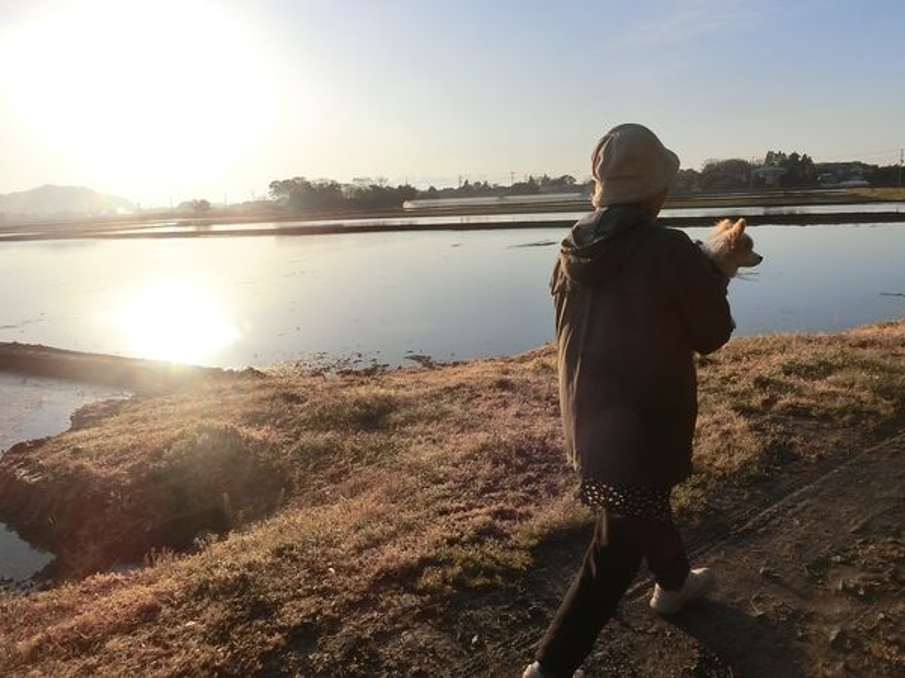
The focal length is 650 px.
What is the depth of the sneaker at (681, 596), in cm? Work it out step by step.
Edges: (648, 604), (714, 579)
Physical size across the line of sight ≈ 24.2 cm
Size in pixels = sqrt((714 - 648)^2 + (604 - 579)^2) = 71 px
Depth = focal length * physical size / size in pixels = 650 * 24.2 / 71 = 221.5 cm
